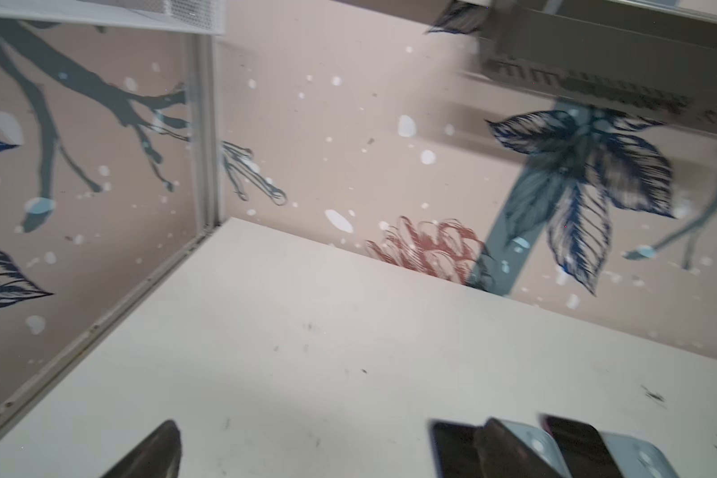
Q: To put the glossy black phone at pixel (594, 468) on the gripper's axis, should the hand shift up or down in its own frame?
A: down
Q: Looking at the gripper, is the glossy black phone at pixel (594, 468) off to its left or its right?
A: right
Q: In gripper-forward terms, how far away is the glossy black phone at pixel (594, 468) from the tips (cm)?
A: 14.8
